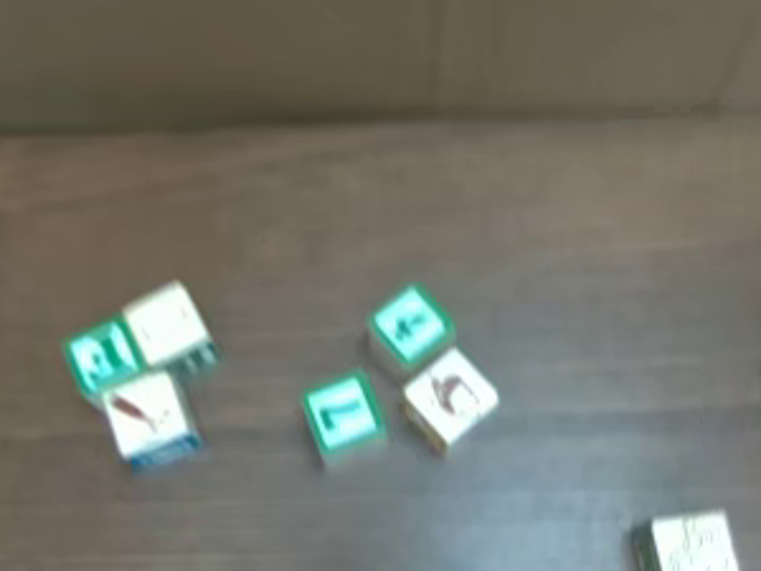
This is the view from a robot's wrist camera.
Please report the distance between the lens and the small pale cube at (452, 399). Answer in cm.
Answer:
Somewhere near 35.4 cm.
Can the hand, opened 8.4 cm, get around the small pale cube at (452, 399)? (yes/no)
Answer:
Yes
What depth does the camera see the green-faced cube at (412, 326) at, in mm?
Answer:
It's roughly 365 mm from the lens.
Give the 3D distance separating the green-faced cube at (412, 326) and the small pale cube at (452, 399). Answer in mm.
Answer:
Around 38 mm.
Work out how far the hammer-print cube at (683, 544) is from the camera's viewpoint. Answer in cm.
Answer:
33.2 cm from the camera.
